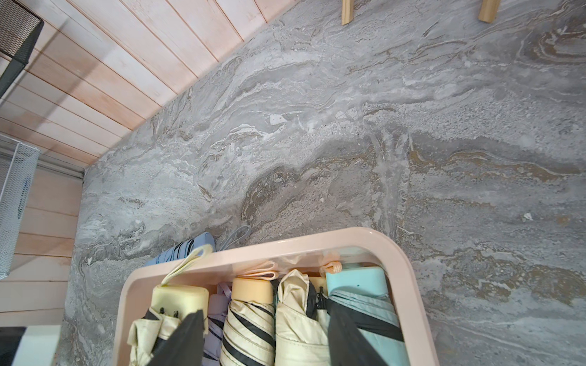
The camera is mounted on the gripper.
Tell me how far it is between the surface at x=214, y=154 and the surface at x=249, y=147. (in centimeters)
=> The vector from the surface at x=214, y=154 to the surface at x=249, y=147 has a length of 8.8 centimetres.
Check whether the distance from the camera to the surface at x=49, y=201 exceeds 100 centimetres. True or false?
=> False
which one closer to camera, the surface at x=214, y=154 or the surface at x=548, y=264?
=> Out of the surface at x=214, y=154 and the surface at x=548, y=264, closest to the camera is the surface at x=548, y=264.
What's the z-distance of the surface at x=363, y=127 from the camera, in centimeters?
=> As far as I can tell, the surface at x=363, y=127 is 34.6 centimetres from the camera.
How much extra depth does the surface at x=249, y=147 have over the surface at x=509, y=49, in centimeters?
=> Compared with the surface at x=509, y=49, the surface at x=249, y=147 is farther from the lens by 12.9 centimetres.
